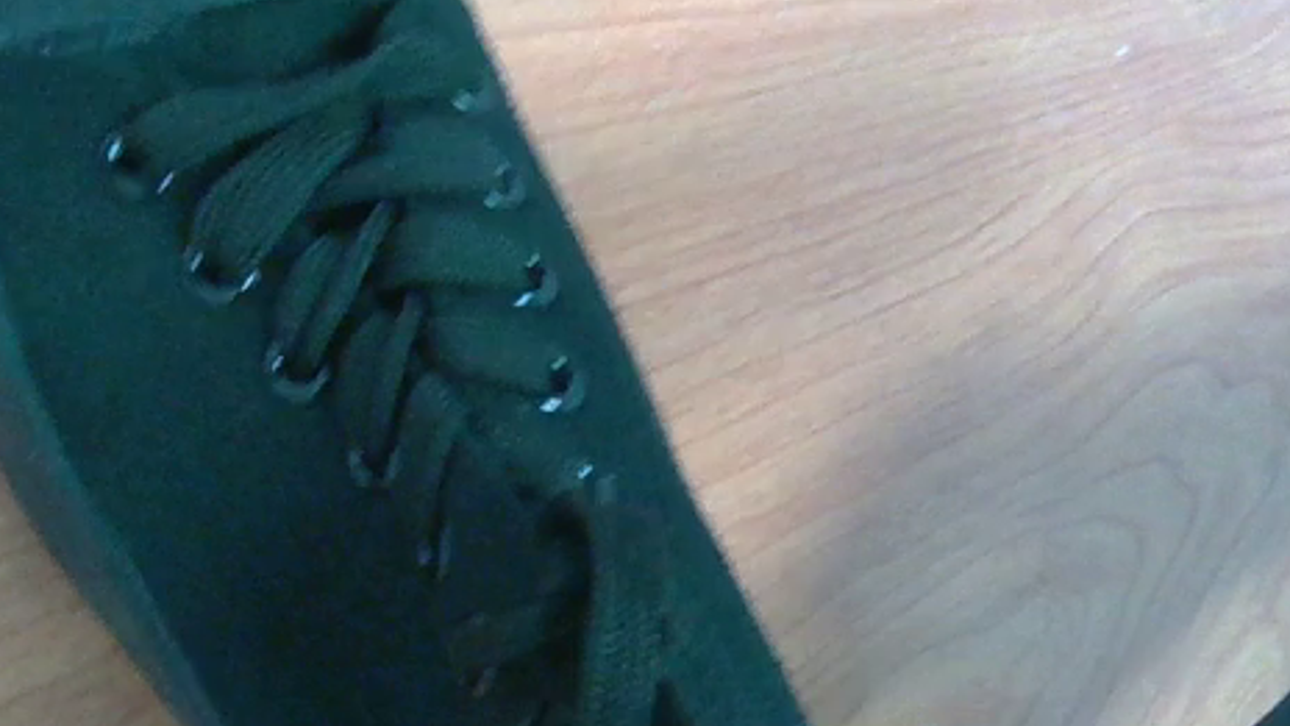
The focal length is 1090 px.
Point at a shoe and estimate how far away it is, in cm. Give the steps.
Position in the image: (279, 332)
Opposite edges: (88, 596), (620, 344)
Size in pixels = sqrt((620 - 88)^2 + (596 - 344)^2) = 589 px
Actual size: about 8.0 cm
Distance from the camera = focal length * actual size / size in pixels = 1090 * 8.0 / 589 = 14.8 cm
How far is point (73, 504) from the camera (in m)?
0.137
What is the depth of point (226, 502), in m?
0.138
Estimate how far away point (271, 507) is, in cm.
13.9
